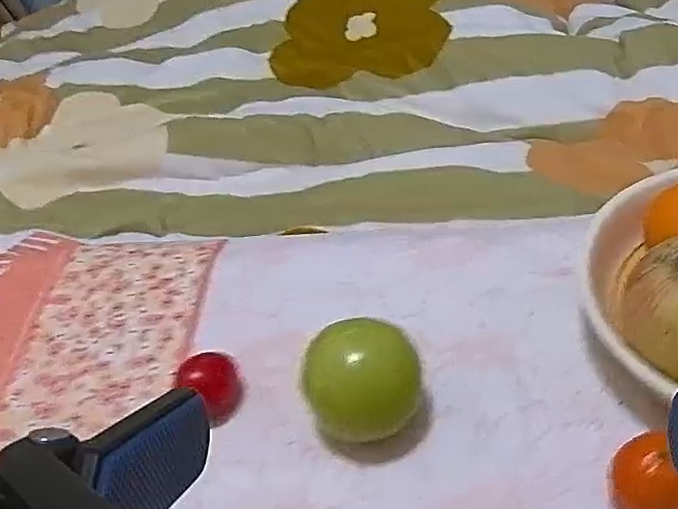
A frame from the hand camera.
If I nudge the apple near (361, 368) closer to the tomato near (648, 489), which way does it travel in the photo, right or left?
right
After rotating the image 360 degrees, is the tomato near (648, 489) on the left or right of the apple?
right
Turn the image a quarter turn anticlockwise: which of the tomato near (648, 489) or the apple is then nearer the right-hand edge?
the tomato
With y growing downward, would a filter keeping objects whose y is greater than the y of the tomato near (648, 489) keep the apple?
no
